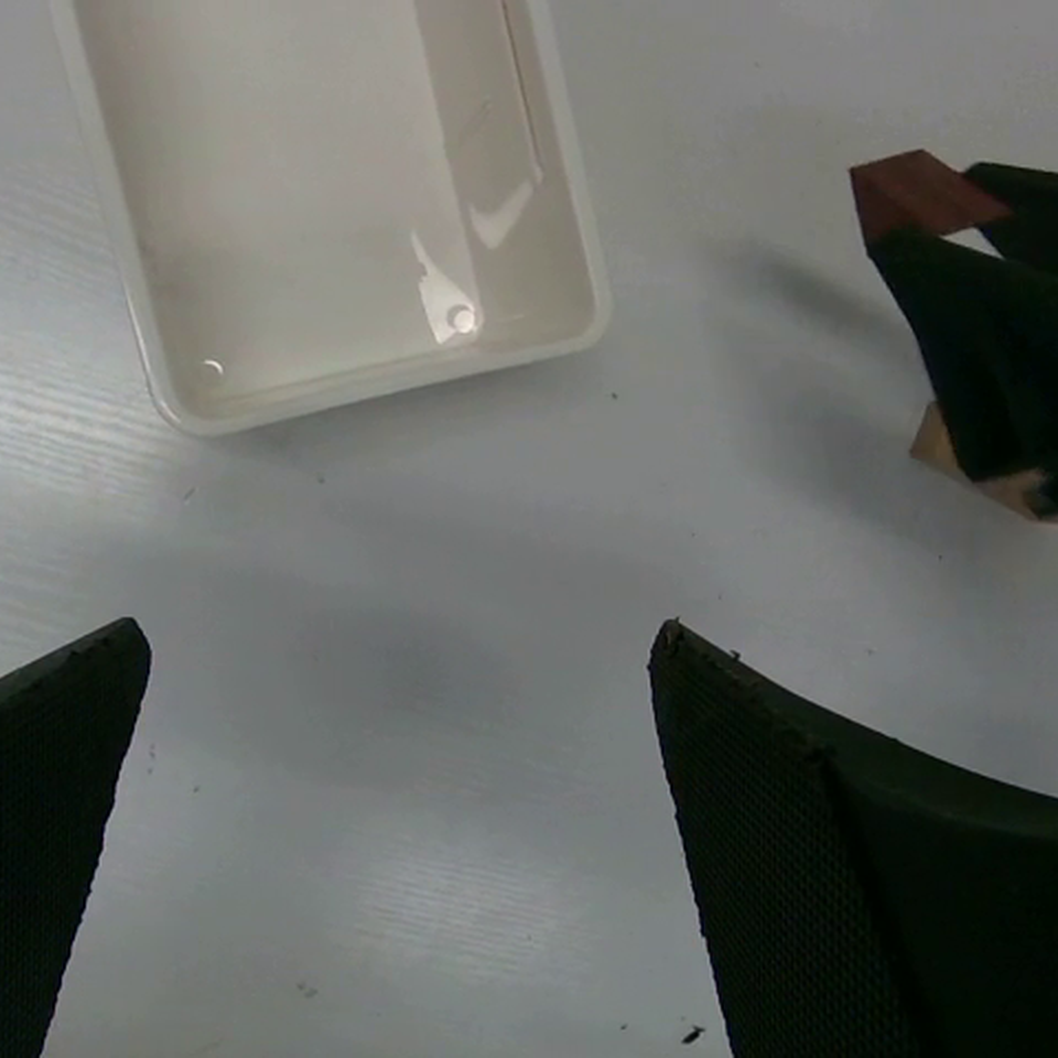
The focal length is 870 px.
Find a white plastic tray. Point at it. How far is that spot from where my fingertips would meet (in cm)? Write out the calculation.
Where the fingertips would meet: pixel (392, 634), depth ≈ 14.9 cm
White plastic tray: pixel (342, 181), depth ≈ 33.6 cm
Ahead = object depth − fingertip depth = 33.6 − 14.9 = 18.7 cm
Right of the fingertips ≈ -2.7 cm
Down from the fingertips ≈ -15.5 cm
Distance = √(ahead² + right² + down²) = √(18.7² + (-2.7)² + (-15.5)²) = 24.4 cm
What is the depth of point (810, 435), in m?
0.402
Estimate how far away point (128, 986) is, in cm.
34.0
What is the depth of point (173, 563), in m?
0.332
